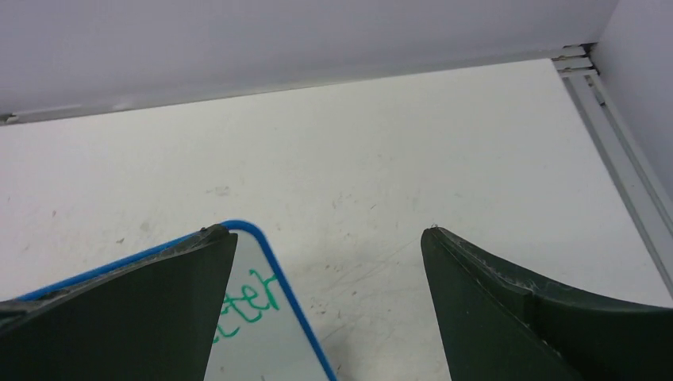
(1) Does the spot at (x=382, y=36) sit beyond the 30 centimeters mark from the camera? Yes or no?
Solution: yes
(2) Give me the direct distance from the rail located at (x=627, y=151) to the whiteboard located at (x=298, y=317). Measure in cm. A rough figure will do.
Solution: 46 centimeters
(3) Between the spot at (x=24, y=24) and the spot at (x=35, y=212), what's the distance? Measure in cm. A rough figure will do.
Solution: 32 centimeters
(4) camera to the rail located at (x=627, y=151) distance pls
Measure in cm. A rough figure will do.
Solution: 43 centimeters
